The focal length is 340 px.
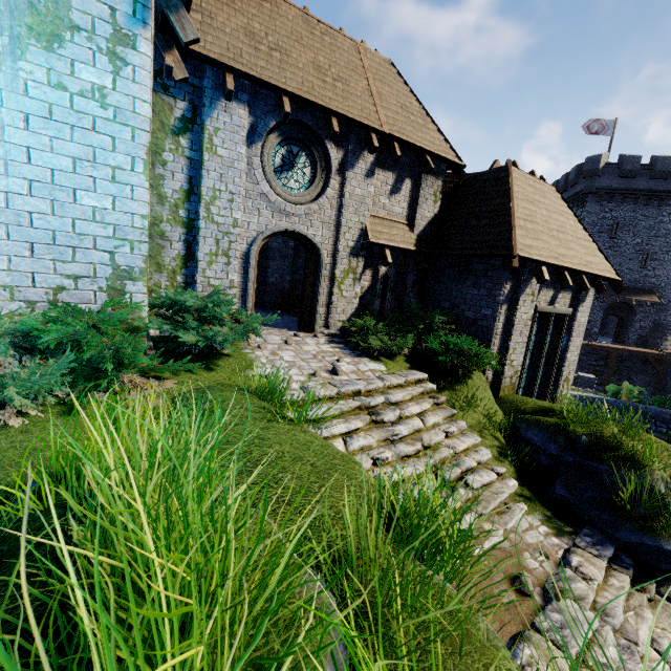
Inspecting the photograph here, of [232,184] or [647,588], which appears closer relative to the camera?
[647,588]

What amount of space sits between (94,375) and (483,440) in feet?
25.3

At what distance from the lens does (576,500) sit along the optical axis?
6660 mm

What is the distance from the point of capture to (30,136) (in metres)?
4.12

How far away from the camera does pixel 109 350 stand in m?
4.14

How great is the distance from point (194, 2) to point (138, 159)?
18.1 feet

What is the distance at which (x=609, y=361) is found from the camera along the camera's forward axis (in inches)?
1305

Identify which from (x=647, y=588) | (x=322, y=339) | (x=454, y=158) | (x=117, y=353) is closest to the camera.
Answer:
(x=117, y=353)

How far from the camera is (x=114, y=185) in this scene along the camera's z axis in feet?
15.3

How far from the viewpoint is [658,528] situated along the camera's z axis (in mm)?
5594

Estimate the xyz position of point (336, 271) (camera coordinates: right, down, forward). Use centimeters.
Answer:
(2, -192, 997)

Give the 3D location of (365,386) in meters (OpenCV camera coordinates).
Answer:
(0.62, 1.05, 6.95)

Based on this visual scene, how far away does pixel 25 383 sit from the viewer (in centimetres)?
329

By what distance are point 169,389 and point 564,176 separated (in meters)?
45.0

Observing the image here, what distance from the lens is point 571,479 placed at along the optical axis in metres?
6.98

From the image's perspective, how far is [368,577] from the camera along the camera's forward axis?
206 cm

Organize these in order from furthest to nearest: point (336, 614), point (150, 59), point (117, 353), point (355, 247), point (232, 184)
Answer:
1. point (355, 247)
2. point (232, 184)
3. point (150, 59)
4. point (117, 353)
5. point (336, 614)

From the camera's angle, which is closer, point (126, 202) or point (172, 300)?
point (126, 202)

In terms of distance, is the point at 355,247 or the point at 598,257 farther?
the point at 598,257

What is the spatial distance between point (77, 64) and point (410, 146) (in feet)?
27.5

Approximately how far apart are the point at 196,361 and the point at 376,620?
5513 millimetres

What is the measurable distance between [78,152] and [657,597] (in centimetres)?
1121

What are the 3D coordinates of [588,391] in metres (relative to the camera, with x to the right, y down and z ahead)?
(14.24, 3.16, 18.88)
